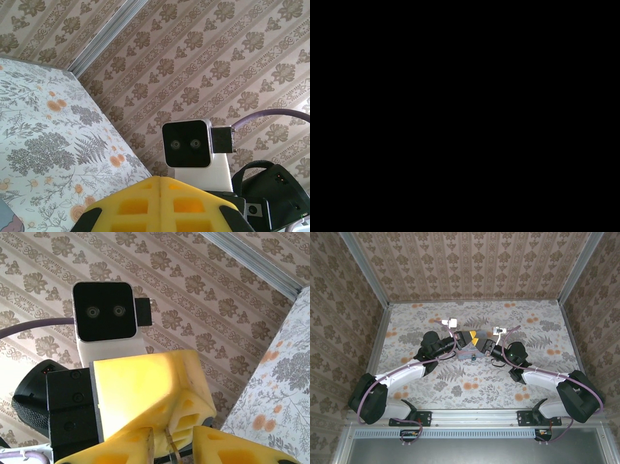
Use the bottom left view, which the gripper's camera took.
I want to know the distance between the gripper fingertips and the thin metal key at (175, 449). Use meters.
Approximately 0.006 metres.

